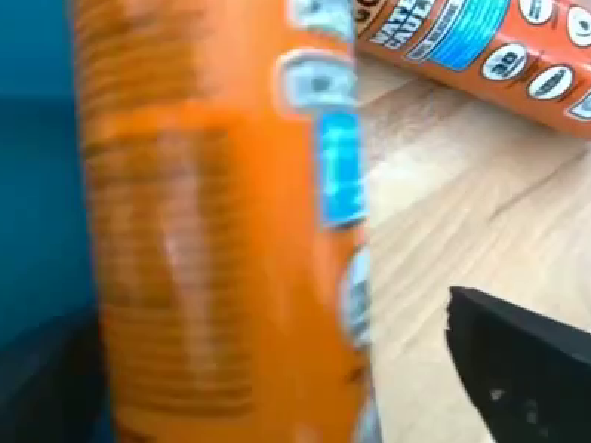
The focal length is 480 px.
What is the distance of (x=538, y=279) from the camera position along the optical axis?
231mm

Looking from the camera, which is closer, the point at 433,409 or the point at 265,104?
the point at 265,104

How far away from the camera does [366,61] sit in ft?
0.673

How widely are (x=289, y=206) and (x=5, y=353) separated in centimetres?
5.0

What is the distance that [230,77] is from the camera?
0.069 m

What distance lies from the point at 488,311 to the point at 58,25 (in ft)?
0.475

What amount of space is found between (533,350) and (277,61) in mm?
62

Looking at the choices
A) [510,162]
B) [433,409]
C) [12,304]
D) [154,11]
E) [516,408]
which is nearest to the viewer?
[154,11]

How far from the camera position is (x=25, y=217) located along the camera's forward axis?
129 mm

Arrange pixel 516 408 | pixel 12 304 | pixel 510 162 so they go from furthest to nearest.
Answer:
pixel 510 162 → pixel 12 304 → pixel 516 408

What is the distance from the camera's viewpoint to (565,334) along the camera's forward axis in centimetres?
8.5

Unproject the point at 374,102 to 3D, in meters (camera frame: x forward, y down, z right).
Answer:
(0.204, -0.049, 0.032)

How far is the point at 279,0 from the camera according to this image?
0.233 feet

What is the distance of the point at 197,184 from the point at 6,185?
91 mm

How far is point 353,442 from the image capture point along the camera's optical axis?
0.258 ft

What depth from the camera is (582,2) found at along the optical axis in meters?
0.289

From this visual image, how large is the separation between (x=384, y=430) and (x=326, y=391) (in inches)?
4.60

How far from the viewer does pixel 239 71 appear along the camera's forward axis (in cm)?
6.9

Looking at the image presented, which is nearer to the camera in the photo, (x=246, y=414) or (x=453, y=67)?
(x=246, y=414)

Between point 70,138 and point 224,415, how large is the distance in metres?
0.106

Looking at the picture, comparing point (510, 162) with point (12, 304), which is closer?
point (12, 304)

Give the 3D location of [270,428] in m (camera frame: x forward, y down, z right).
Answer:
(0.072, 0.031, -0.004)

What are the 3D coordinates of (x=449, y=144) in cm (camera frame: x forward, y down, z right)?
(22.0, -3.4, 6.6)
